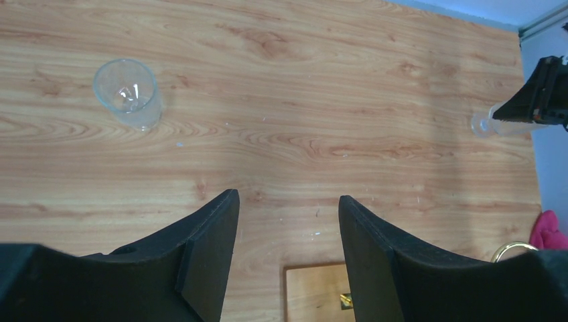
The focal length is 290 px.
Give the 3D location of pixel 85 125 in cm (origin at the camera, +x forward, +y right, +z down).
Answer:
(41.8, -29.8, -5.7)

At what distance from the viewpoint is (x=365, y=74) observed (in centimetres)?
58.2

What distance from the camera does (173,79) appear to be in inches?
18.36

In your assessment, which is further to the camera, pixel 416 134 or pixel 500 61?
pixel 500 61

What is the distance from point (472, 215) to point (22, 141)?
0.802 m

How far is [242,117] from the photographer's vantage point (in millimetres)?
491

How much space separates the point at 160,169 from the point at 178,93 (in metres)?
0.126

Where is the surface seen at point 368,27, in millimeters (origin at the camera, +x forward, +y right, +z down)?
(601, 166, -285)

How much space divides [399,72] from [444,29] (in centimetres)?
18.6

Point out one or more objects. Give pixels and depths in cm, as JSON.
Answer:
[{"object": "table", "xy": [127, 100], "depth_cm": 41.3}]

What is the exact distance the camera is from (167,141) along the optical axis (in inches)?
17.71

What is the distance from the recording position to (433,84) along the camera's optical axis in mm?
632

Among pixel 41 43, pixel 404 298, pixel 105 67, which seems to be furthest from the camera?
pixel 41 43

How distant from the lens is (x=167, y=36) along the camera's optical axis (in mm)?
473

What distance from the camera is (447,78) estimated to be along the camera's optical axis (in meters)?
0.649

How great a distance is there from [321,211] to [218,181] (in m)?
0.185

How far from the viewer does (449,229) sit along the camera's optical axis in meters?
0.588

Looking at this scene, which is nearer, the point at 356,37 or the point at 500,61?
the point at 356,37
